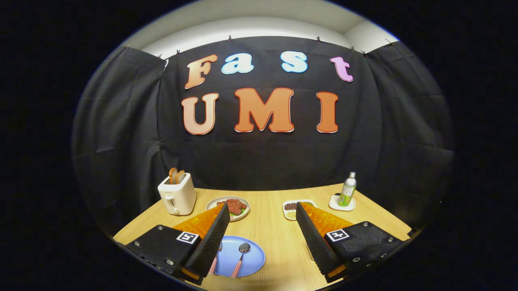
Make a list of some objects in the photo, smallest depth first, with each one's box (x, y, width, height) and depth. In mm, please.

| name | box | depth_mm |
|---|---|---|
| spoon with pink handle | [231, 242, 20, 36] | 289 |
| white toaster | [157, 173, 40, 42] | 432 |
| green bottle | [338, 172, 19, 35] | 444 |
| bread slice | [174, 170, 11, 14] | 498 |
| small white plate | [329, 195, 27, 16] | 521 |
| round plate of food | [206, 196, 44, 26] | 528 |
| pink letter | [330, 57, 23, 25] | 694 |
| blue letter | [280, 51, 28, 22] | 706 |
| blue letter | [221, 53, 33, 21] | 715 |
| orange letter | [185, 54, 32, 35] | 716 |
| orange letter | [235, 88, 59, 44] | 758 |
| orange letter | [316, 92, 22, 41] | 774 |
| orange letter | [181, 93, 38, 42] | 802 |

